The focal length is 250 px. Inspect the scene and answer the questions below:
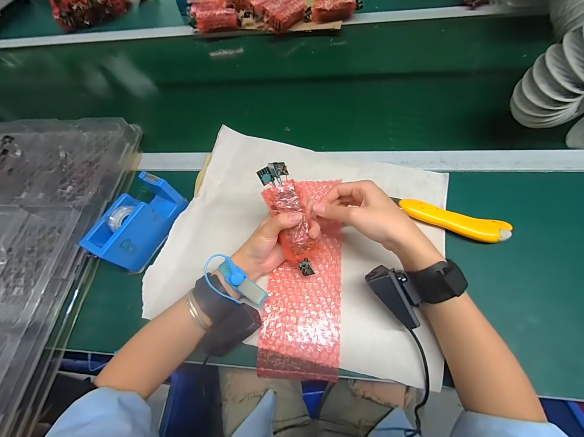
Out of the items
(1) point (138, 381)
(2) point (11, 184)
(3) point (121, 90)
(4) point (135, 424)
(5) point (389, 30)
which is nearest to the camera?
(4) point (135, 424)

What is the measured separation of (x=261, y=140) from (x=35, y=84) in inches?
46.90

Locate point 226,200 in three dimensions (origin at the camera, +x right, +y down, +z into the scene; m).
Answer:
(-0.111, -0.030, 0.422)

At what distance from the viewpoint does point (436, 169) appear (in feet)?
1.33

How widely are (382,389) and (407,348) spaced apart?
0.837ft

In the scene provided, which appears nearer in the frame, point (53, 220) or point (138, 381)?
point (138, 381)

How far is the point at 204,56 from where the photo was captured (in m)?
0.72

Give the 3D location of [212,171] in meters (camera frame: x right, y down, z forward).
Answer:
(-0.137, -0.080, 0.430)

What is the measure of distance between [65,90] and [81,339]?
48.85 inches

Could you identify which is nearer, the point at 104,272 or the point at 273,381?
the point at 104,272

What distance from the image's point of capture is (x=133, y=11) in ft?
2.55

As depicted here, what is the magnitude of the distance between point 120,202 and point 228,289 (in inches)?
7.77

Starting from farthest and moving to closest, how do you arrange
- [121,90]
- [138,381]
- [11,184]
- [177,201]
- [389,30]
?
[121,90] > [389,30] > [11,184] > [177,201] > [138,381]

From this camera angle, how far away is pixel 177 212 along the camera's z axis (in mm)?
398

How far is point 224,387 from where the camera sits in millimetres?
508

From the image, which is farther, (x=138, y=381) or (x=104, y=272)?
(x=104, y=272)

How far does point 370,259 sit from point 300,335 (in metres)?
0.14

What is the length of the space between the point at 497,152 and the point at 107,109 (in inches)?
63.81

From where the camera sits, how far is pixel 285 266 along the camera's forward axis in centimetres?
35.6

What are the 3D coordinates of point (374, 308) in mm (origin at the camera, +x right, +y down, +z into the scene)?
(104, 114, 313)

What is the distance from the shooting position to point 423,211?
0.36 m

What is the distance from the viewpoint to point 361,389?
478 millimetres

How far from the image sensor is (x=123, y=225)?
1.080 ft
